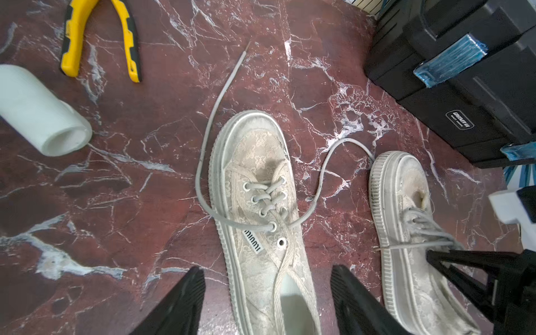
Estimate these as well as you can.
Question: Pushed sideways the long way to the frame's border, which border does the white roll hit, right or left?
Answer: right

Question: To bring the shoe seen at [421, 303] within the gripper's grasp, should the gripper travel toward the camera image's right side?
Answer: yes

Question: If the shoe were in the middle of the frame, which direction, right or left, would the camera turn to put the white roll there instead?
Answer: left

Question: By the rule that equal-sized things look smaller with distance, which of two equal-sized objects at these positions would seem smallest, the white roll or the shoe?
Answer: the shoe

